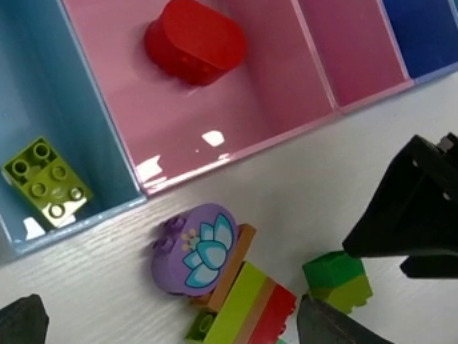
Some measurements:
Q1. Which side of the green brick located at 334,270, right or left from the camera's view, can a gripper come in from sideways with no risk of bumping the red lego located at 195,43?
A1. right

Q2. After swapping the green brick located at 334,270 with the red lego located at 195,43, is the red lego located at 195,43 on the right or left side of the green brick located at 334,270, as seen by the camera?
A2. right

